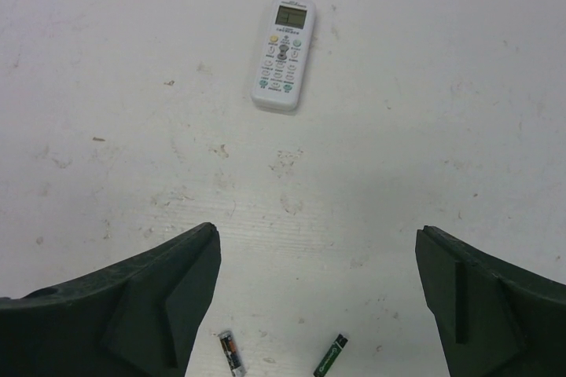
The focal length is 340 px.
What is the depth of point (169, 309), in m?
0.100
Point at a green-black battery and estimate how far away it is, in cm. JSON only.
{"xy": [337, 345], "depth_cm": 31.2}
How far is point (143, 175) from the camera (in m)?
0.341
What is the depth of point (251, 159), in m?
0.353
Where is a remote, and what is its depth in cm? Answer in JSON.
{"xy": [274, 93], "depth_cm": 34.9}
